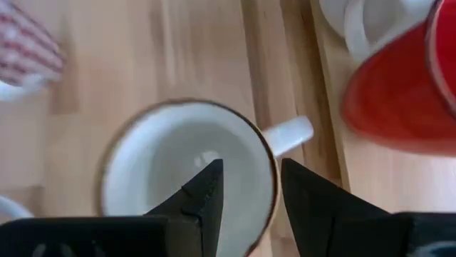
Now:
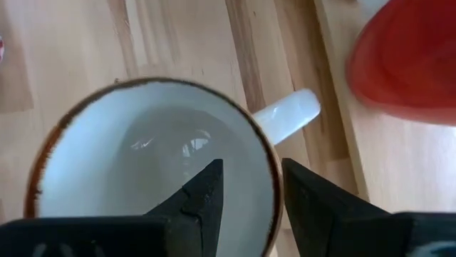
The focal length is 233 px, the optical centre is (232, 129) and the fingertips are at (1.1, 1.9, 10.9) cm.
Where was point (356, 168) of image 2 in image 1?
[345, 185]
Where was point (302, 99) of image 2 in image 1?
[300, 123]
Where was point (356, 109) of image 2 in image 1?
[347, 137]
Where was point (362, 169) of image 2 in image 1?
[349, 186]
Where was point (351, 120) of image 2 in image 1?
[343, 145]
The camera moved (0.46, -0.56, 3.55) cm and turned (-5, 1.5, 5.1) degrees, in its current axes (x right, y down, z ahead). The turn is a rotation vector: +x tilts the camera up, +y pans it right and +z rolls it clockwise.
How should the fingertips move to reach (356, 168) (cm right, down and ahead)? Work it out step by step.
Match in image 1: (345, 185)
Lens distortion: small
With the camera's turn undone = (345, 185) rotated by (5, -1.5, -5.1) degrees = (339, 154)
Disparity in x = 339 − 356 = -17 px
Pixels from centre = 339 − 232 = 107 px
Depth = (focal length × move right − pixels from centre × move ahead) ÷ disparity = (233 × 0.46 − 107 × 3.55) ÷ (-17) = (107.18 − 379.85) ÷ (-17) = -272.67 ÷ (-17) = 16.0 cm
Right of the camera = (x − centre x) × depth ÷ focal length = (356 − 232) × 16.0 ÷ 233 = 8.5 cm
Down from the camera = (y − centre y) × depth ÷ focal length = (168 − 129) × 16.0 ÷ 233 = 2.7 cm
From the fingertips = (right, down, depth) − fingertips = (8.5, 2.7, 16.0) − (1.1, 1.9, 10.9) = (7.4, 0.8, 5.1) cm
Is that point where the fingertips would close? no
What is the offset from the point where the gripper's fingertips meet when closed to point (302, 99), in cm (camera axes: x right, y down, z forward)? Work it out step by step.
Match in image 1: (300, 123)
Lens distortion: small
With the camera's turn undone = (300, 123) rotated by (5, -1.5, -5.1) degrees = (292, 97)
Disparity in x = 292 − 302 = -10 px
Pixels from centre = 292 − 232 = 60 px
Depth = (focal length × move right − pixels from centre × move ahead) ÷ disparity = (233 × 0.46 − 60 × 3.55) ÷ (-10) = (107.18 − 213) ÷ (-10) = -105.82 ÷ (-10) = 10.6 cm
Right of the camera = (x − centre x) × depth ÷ focal length = (302 − 232) × 10.6 ÷ 233 = 3.2 cm
Down from the camera = (y − centre y) × depth ÷ focal length = (99 − 129) × 10.6 ÷ 233 = -1.4 cm
From the fingertips = (right, down, depth) − fingertips = (3.2, -1.4, 10.6) − (1.1, 1.9, 10.9) = (2.1, -3.3, -0.3) cm
Is that point where the fingertips would close? no
